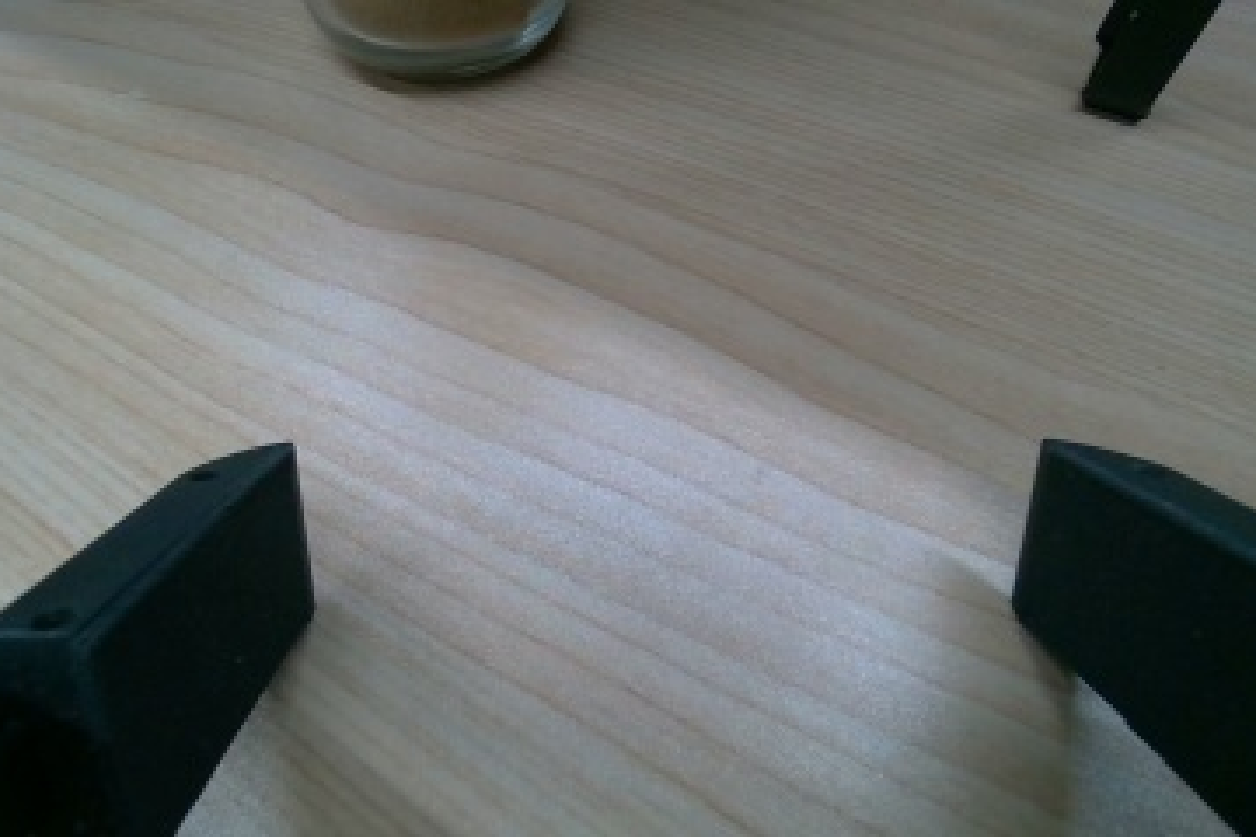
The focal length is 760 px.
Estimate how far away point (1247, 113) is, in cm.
15.2
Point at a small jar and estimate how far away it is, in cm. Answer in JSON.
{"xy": [423, 40], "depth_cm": 14.8}
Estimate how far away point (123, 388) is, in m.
0.108
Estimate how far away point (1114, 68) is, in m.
0.141
